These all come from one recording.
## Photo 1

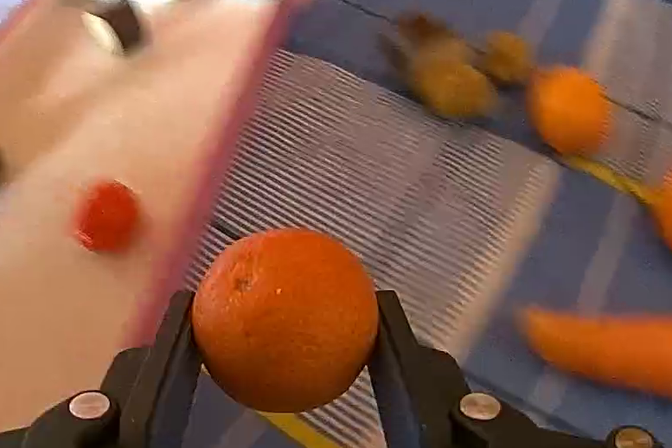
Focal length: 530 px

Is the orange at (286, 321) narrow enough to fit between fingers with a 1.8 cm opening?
Nope.
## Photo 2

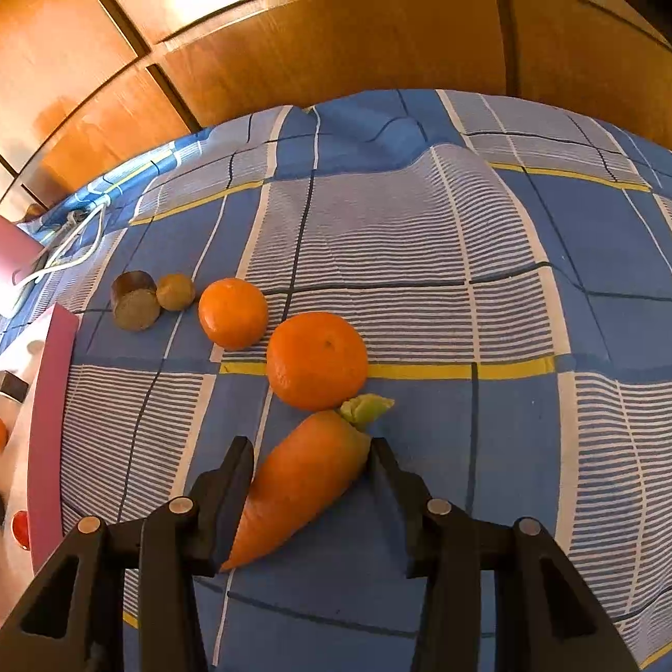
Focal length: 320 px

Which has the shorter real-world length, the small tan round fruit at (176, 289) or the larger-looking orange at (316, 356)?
The small tan round fruit.
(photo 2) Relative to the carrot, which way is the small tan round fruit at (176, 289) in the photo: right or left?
Left.
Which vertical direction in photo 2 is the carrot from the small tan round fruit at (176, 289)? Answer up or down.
Down.
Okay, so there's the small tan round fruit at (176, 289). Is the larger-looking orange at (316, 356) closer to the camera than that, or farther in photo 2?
Closer.
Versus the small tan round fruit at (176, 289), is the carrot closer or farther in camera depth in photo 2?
Closer.
